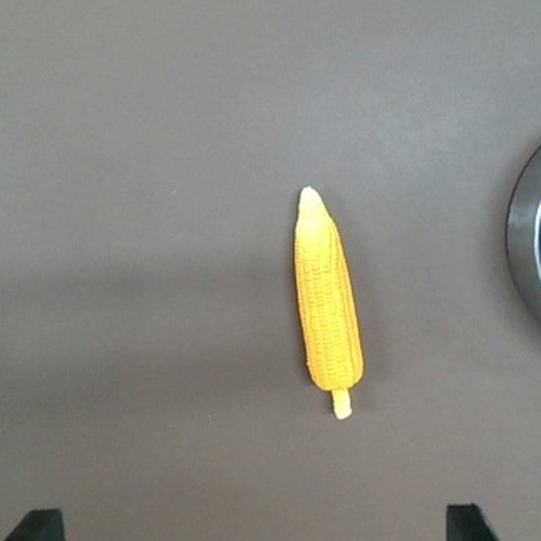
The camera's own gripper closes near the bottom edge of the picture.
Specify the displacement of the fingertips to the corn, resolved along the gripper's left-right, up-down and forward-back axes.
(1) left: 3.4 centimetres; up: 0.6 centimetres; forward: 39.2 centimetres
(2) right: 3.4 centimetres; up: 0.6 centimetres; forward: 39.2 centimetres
2
